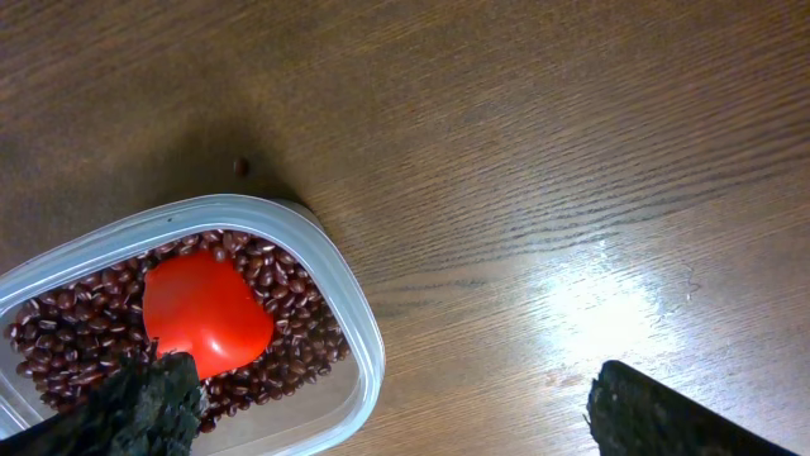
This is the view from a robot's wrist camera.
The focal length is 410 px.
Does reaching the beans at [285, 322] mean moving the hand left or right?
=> Left.
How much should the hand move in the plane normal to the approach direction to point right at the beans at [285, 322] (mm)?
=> 54 mm left and 48 mm down.
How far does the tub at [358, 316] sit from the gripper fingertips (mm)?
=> 64 mm.
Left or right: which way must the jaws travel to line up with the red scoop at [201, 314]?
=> Left.
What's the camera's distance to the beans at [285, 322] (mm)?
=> 190 mm.
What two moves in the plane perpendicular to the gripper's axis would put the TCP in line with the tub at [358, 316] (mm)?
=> 16 mm left and 25 mm down.
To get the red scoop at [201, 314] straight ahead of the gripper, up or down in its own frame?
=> Down.
